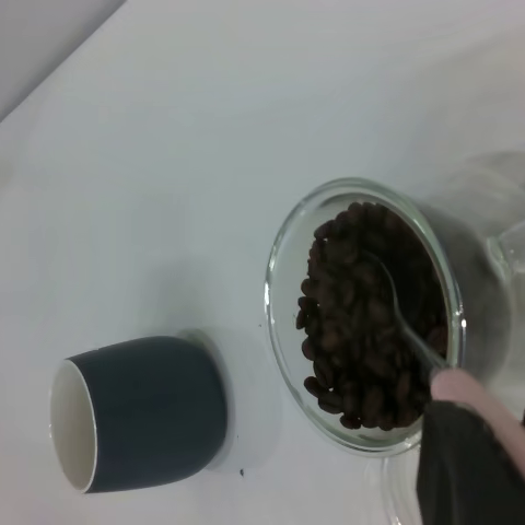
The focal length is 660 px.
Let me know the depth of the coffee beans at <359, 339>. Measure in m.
roughly 0.224 metres
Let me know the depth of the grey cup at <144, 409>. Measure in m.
roughly 0.383 metres
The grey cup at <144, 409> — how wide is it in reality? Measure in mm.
roughly 115 millimetres
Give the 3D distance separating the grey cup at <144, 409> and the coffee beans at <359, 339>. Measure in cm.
roughly 19.3 centimetres
